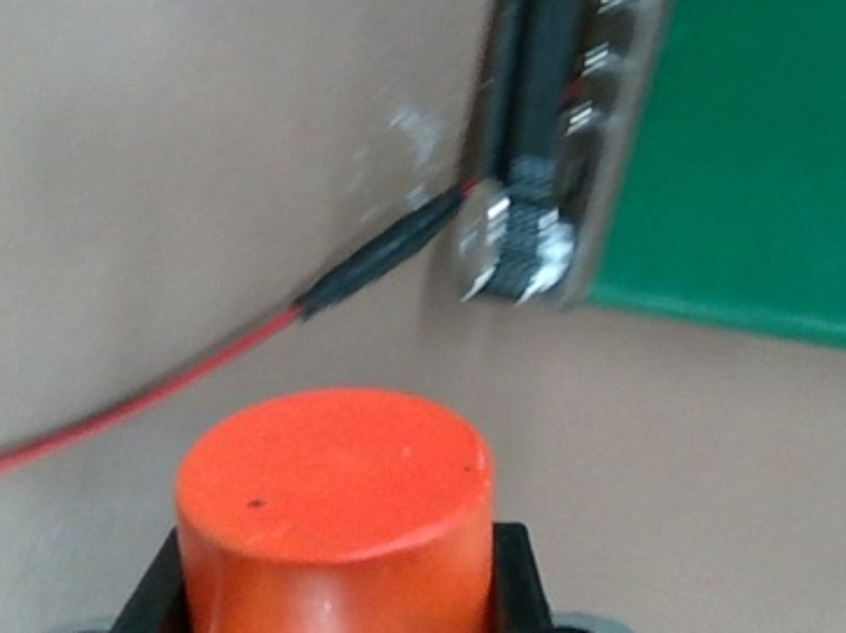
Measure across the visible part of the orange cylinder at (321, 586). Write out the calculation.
Actual span ≈ 4.3 cm
Endpoints: (185, 590), (494, 581)
Apparent span = √((494 - 185)² + (590 - 581)²) = 309 px
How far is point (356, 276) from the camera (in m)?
0.27
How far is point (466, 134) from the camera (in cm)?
27.1
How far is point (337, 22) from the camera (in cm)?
25.6
